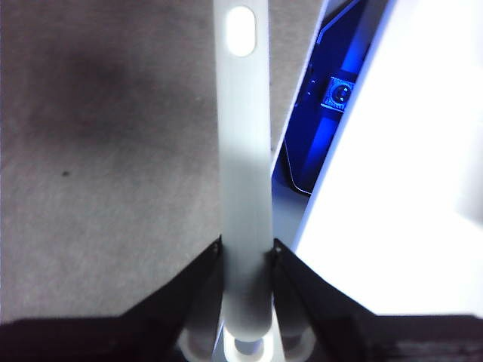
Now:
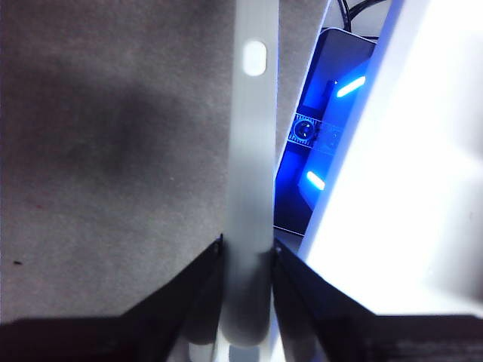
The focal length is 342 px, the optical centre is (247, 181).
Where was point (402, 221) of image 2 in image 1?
[420, 141]
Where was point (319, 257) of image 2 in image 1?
[335, 176]
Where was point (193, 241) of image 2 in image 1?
[216, 157]
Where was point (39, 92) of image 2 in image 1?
[81, 16]
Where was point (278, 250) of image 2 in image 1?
on the gripper
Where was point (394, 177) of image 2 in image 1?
[413, 96]
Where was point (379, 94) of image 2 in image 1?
[399, 10]
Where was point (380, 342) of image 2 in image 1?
on the gripper
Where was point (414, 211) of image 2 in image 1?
[433, 131]
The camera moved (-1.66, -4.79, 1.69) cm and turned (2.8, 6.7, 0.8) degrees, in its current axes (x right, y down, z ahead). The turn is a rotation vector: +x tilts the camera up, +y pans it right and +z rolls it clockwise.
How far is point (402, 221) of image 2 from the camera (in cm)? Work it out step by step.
In image 1: (420, 141)
Lens distortion: small
Corrected for the turn = (420, 141) rotated by (-2.8, -6.7, -0.8) degrees = (371, 157)
Disparity in y = 157 - 221 = -64 px
Pixels from centre = 157 - 181 = -24 px
Depth = (focal length * move down - pixels from centre * move ahead) / disparity = (342 * (-4.79) - (-24) * 1.69) / (-64) = (-1638.18 - (-40.56)) / (-64) = -1597.62 / (-64) = 25.0 cm
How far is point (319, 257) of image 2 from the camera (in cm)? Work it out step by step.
In image 1: (335, 176)
Lens distortion: small
Corrected for the turn = (335, 176) rotated by (-2.8, -6.7, -0.8) degrees = (293, 192)
Disparity in y = 192 - 257 = -65 px
Pixels from centre = 192 - 181 = 11 px
Depth = (focal length * move down - pixels from centre * move ahead) / disparity = (342 * (-4.79) - 11 * 1.69) / (-65) = (-1638.18 - 18.59) / (-65) = -1656.77 / (-65) = 25.5 cm
